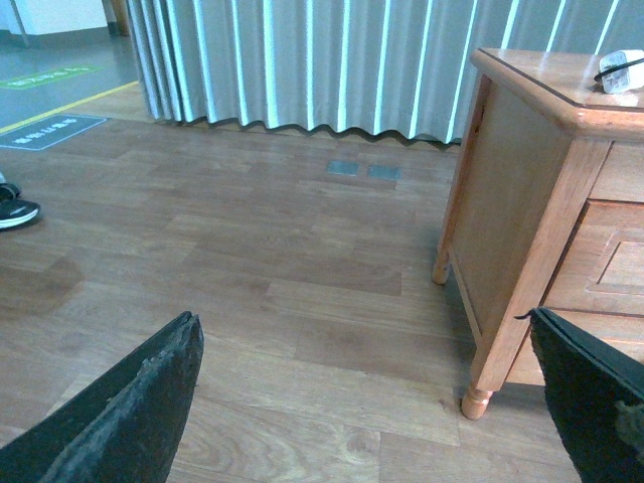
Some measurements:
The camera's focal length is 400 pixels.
[request] How much distance separates the camera from the drawer at (620, 181)?
[reply] Approx. 40.5 cm.
[request] If the gripper were to line up with the drawer at (620, 181), would it shift left or right?
[reply] Right.
